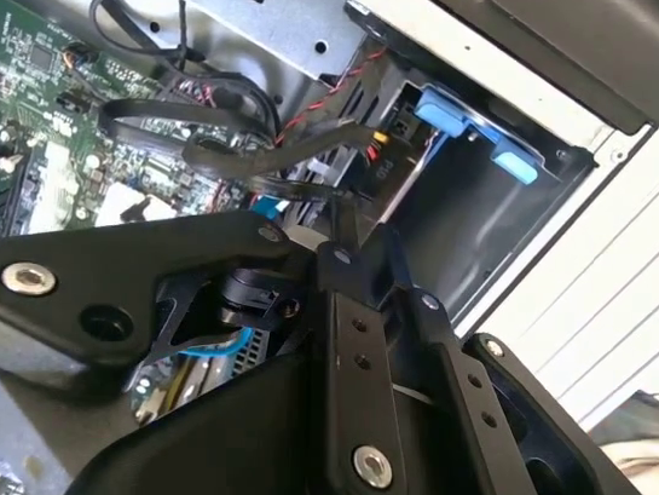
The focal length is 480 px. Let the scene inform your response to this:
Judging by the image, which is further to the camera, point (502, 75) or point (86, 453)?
point (502, 75)

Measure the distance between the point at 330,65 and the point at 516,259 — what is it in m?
0.12

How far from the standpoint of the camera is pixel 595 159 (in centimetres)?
15.6

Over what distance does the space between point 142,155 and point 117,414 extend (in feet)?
0.92

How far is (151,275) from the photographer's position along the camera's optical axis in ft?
0.27

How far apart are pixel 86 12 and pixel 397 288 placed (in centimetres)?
27.8

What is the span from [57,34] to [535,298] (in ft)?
1.23

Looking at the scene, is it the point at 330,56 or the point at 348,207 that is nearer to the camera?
the point at 348,207

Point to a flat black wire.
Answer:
[243,161]

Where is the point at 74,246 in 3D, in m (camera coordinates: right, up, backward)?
(-0.042, 0.000, -0.080)

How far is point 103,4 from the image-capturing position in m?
0.28

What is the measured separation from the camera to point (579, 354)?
0.40 meters

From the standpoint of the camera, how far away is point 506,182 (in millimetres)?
213

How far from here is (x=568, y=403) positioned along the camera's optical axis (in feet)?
1.39

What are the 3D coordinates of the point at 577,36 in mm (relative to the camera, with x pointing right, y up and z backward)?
(72, 61, -136)

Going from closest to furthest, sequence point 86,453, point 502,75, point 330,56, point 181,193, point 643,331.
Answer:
point 86,453 < point 502,75 < point 330,56 < point 181,193 < point 643,331

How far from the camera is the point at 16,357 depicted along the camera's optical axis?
65 mm

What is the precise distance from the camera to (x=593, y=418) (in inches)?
17.13
